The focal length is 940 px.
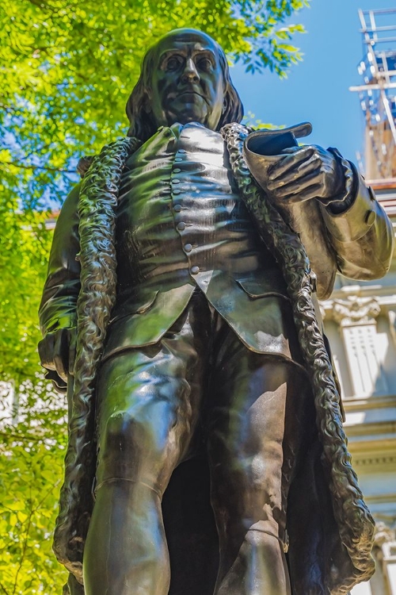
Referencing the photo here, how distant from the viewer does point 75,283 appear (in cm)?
343

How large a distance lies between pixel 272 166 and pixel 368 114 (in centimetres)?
2819

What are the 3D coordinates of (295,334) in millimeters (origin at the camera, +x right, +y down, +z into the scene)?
(316, 119, 3049)

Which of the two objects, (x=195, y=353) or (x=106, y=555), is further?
(x=195, y=353)

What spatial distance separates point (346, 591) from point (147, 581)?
722 mm

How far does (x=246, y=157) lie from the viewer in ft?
10.2

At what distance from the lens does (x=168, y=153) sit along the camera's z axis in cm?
350

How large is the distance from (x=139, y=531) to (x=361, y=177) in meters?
1.43

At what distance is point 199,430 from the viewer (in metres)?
2.99

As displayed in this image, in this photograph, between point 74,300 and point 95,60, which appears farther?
point 95,60

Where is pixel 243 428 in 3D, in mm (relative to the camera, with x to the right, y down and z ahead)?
(137, 392, 2840)

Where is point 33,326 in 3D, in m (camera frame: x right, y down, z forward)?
(-1.38, 0.24, 7.91)

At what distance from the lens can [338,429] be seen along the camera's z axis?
9.28 feet

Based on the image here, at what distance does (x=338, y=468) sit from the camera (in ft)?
9.07

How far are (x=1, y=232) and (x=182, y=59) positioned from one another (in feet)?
14.4

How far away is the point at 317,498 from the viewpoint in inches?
116

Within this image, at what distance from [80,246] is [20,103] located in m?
5.88

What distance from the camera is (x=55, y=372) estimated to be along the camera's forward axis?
3.30 meters

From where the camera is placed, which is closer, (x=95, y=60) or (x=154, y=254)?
(x=154, y=254)

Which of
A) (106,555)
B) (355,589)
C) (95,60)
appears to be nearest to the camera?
(106,555)

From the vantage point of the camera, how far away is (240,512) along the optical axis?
9.03 feet

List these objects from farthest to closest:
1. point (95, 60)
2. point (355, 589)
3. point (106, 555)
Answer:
point (355, 589)
point (95, 60)
point (106, 555)

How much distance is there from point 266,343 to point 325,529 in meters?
0.60
